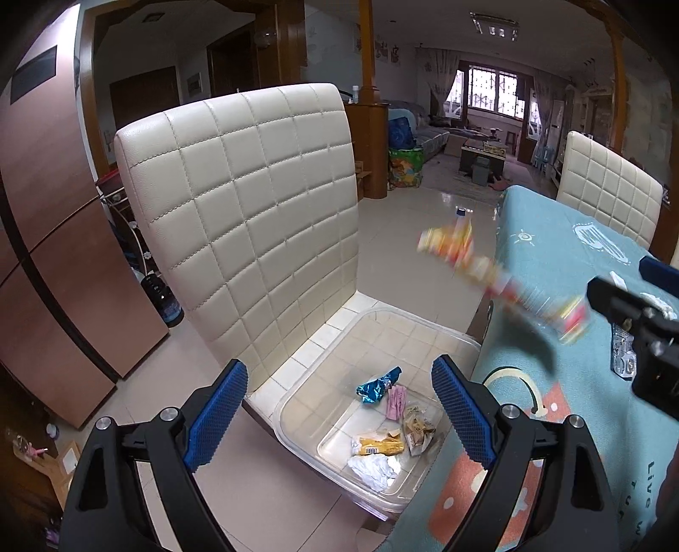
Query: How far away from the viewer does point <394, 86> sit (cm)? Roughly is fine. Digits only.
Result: 340
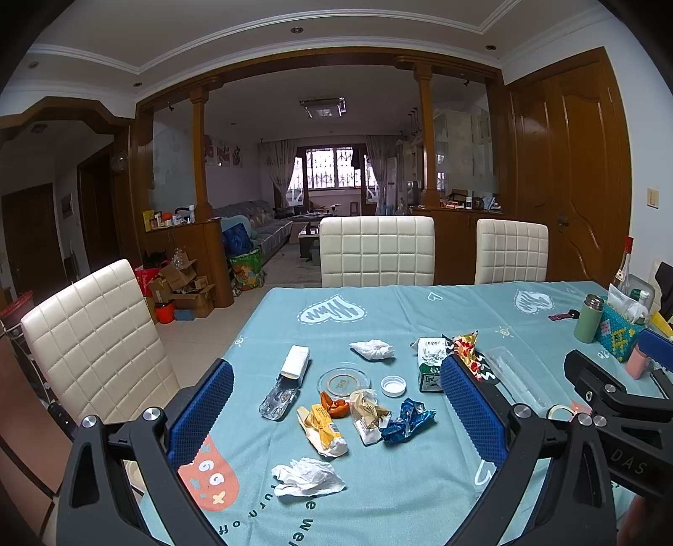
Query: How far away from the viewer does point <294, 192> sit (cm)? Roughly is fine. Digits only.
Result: 501
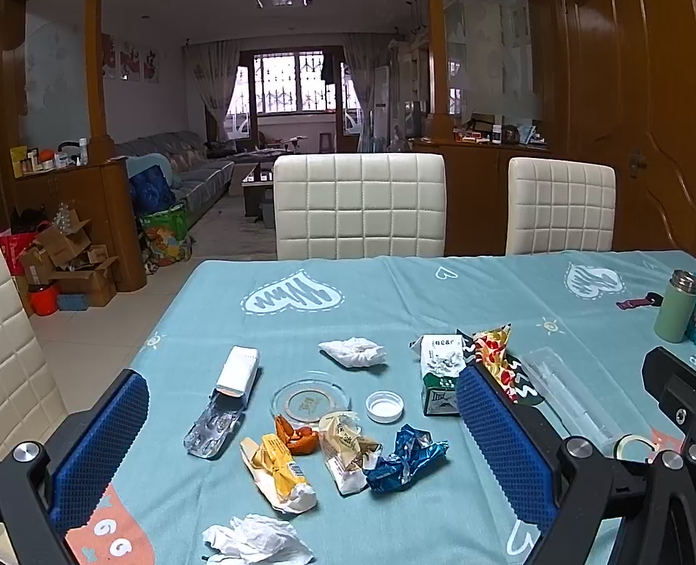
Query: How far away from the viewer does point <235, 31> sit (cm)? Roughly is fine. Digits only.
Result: 434
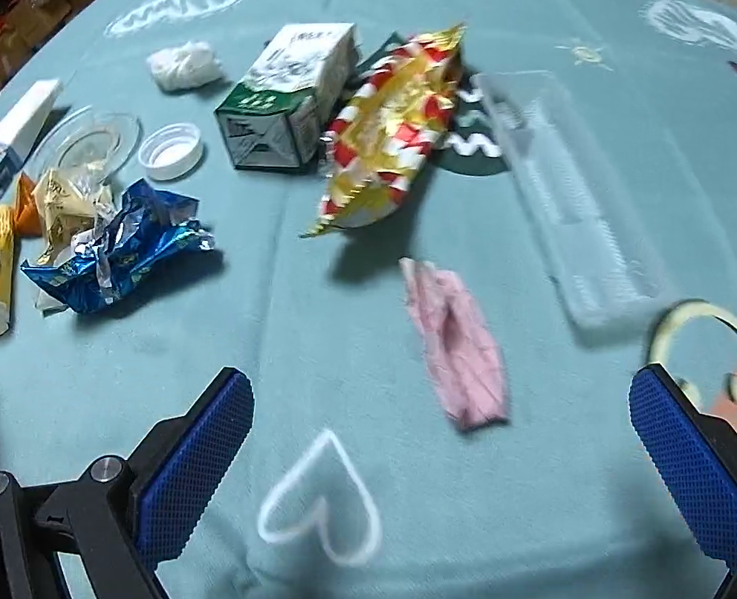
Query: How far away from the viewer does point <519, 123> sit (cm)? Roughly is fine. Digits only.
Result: 25
